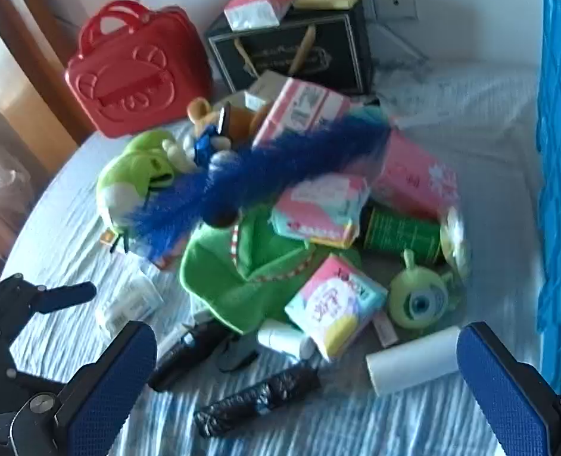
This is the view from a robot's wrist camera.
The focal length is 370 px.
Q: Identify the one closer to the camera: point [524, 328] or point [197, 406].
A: Point [524, 328]
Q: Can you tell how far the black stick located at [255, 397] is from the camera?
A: Approximately 37.6cm
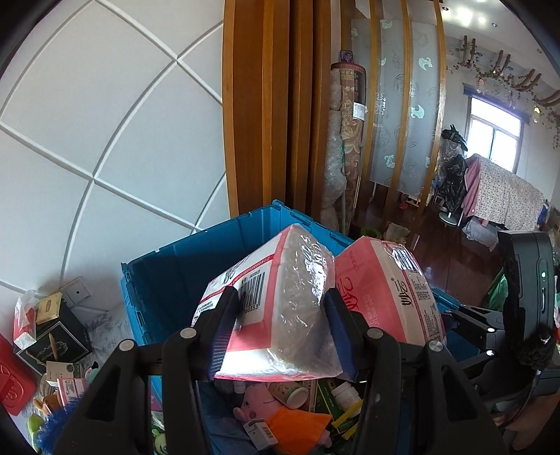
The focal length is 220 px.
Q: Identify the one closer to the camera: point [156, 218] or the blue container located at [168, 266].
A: The blue container located at [168, 266]
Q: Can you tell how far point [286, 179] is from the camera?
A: Approximately 84.5cm
